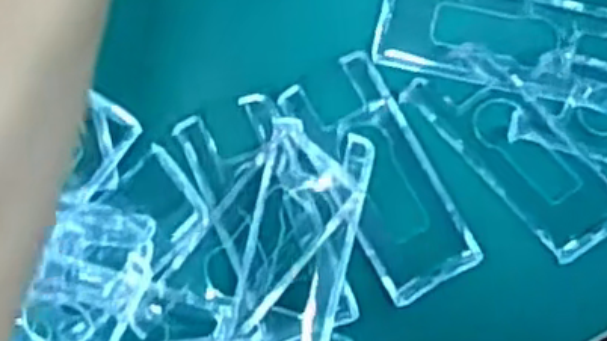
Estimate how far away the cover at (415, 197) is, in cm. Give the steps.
Edge pixels: (341, 60), (463, 274)
Real size ≈ 10.7 cm
Size in the image = √((463 - 341)² + (274 - 60)²) = 246 px
Focal length ≈ 930 px
Depth = focal length × real size / size in the image = 930 × 10.7 / 246 = 40.5 cm
